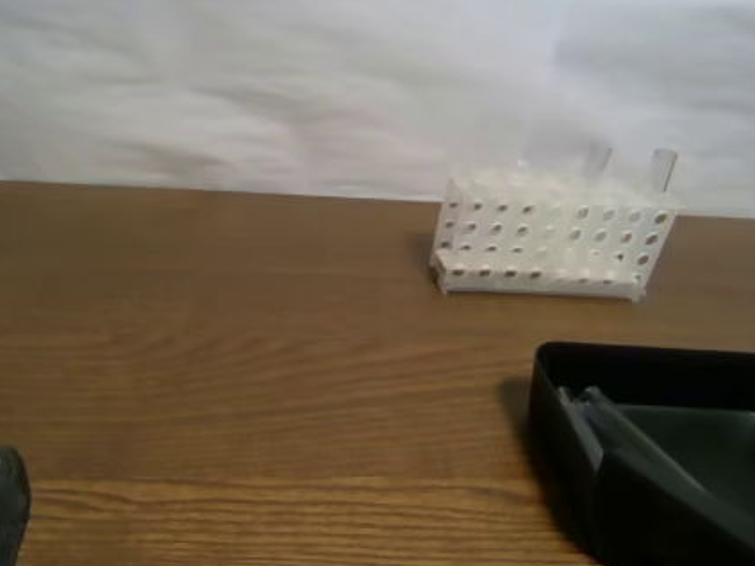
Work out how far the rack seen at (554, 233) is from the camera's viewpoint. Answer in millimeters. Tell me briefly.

About 467 millimetres.

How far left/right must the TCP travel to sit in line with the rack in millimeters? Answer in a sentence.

I'd say 178 millimetres to the right.

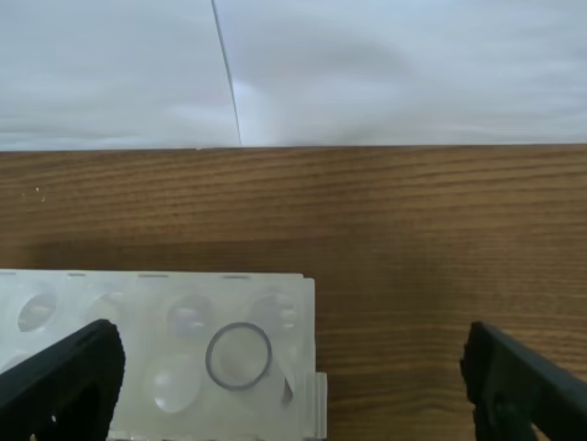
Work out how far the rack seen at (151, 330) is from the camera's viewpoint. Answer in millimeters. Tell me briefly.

About 146 millimetres.

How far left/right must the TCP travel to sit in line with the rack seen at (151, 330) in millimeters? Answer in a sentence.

I'd say 51 millimetres to the left.

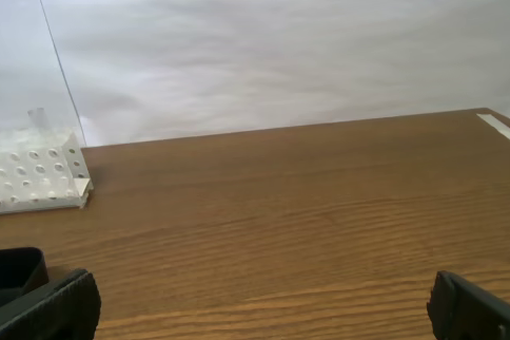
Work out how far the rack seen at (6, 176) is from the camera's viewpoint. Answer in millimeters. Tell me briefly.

About 417 millimetres.

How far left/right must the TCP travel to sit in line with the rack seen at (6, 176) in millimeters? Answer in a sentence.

I'd say 318 millimetres to the left.

